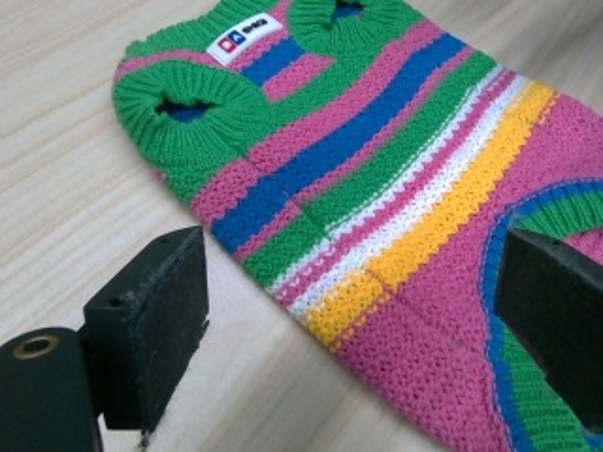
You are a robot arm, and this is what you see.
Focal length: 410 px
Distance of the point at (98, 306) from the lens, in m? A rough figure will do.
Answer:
It's about 0.07 m away.
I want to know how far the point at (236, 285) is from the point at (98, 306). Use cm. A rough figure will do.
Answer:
roughly 9 cm
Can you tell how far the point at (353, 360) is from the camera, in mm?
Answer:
Roughly 137 mm.
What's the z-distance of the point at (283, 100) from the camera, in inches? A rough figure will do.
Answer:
The point at (283, 100) sits about 7 in away.
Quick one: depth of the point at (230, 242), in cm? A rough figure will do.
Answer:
16 cm, roughly.
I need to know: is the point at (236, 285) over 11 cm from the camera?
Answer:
yes
